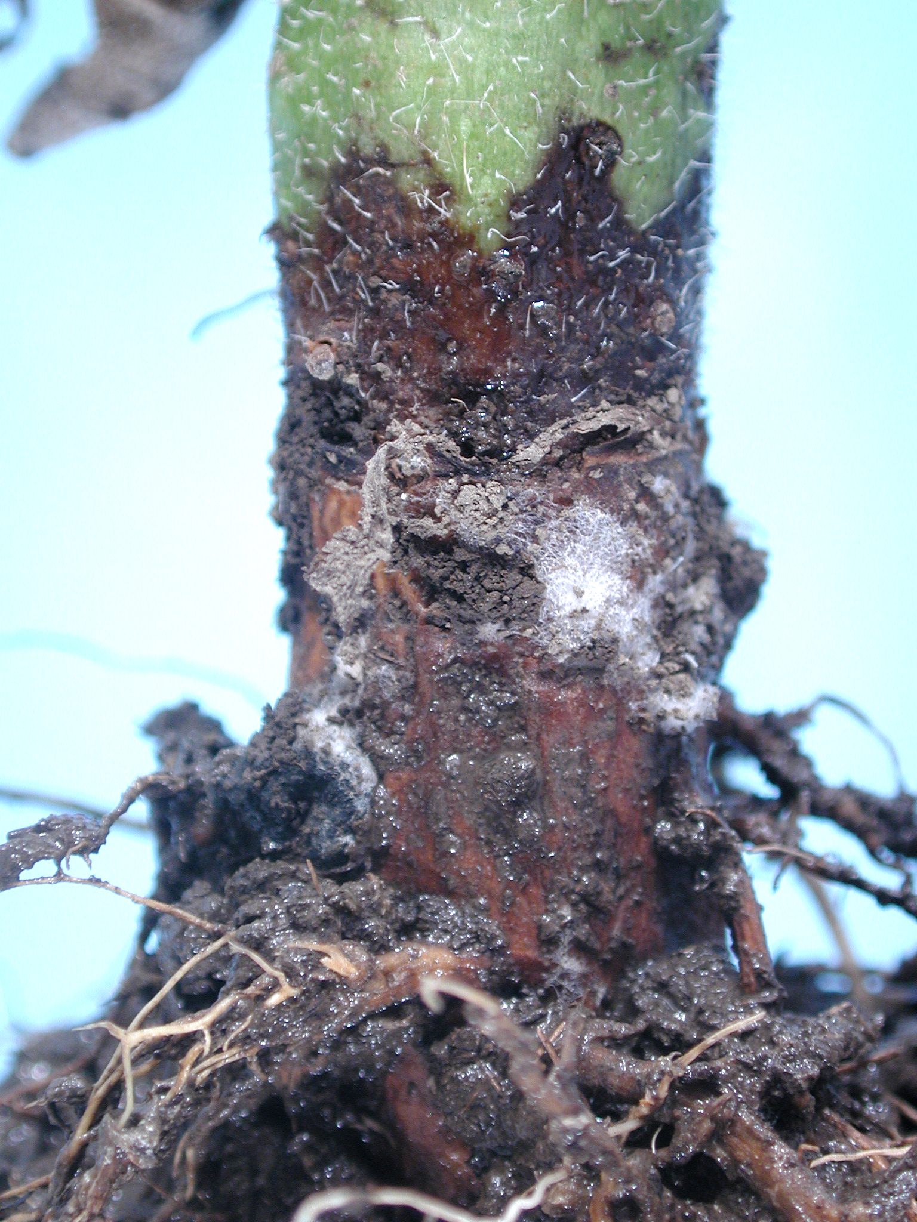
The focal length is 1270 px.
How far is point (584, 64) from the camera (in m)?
0.07
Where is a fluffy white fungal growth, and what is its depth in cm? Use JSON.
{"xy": [594, 587], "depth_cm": 7.1}
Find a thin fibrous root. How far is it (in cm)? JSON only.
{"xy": [136, 1029], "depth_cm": 7.0}
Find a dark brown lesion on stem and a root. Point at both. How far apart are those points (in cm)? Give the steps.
Dark brown lesion on stem: at (459, 508), depth ≈ 7.0 cm
Root: at (123, 895), depth ≈ 7.1 cm
Offset in the image plane ≈ 2.9 cm
Depth offset = 7.1 − 7.0 = 0.1 cm
Distance = √(offset in the image plane² + depth offset²) = √(2.9² + 0.1²) = 2.9 cm
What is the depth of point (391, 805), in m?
0.07
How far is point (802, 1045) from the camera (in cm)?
7.1
